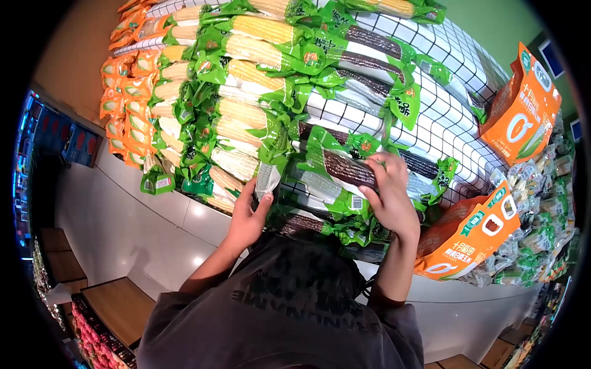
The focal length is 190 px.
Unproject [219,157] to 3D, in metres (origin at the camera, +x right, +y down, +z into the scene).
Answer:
(-0.210, -0.073, 0.460)

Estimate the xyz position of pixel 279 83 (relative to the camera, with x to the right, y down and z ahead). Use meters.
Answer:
(-0.040, -0.207, 0.345)

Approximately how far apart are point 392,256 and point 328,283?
136 millimetres

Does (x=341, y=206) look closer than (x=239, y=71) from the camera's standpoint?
No

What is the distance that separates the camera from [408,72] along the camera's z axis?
27.8 centimetres

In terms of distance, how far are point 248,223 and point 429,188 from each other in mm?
454

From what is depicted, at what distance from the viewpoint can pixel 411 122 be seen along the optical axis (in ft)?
1.038

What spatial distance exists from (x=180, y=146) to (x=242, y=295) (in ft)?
1.397

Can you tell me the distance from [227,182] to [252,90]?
237 mm

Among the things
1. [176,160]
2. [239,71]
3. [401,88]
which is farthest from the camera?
[176,160]

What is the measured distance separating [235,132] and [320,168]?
0.222 metres

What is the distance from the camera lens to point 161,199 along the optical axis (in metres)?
1.333

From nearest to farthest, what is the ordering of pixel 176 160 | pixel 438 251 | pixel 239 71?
pixel 239 71, pixel 438 251, pixel 176 160

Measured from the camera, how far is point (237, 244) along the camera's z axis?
0.325 meters

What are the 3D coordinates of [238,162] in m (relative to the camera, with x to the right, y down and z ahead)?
(-0.153, -0.058, 0.455)

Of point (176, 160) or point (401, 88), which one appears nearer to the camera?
point (401, 88)

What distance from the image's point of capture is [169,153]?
1.556 ft

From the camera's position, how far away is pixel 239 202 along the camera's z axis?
0.342 m

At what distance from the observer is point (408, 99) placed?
308mm

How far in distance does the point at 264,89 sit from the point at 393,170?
301 mm

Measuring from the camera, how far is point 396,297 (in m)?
0.308

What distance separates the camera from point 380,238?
0.459 meters
